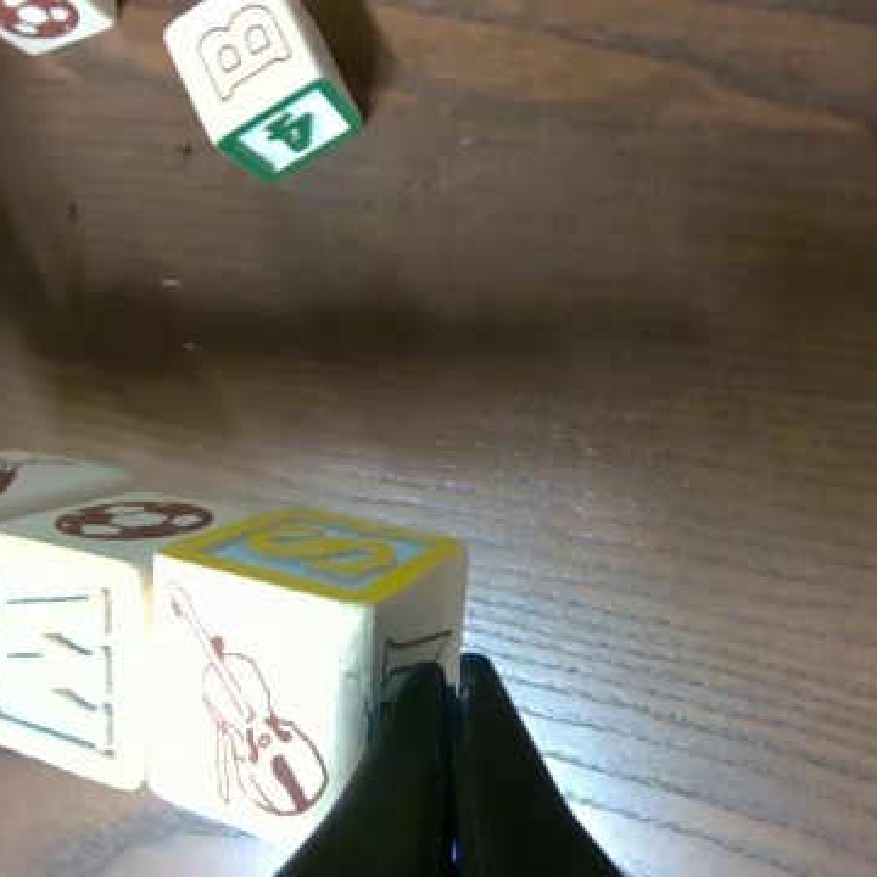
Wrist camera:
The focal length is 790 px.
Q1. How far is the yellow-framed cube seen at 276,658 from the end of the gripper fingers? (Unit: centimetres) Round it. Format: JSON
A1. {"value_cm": 2}

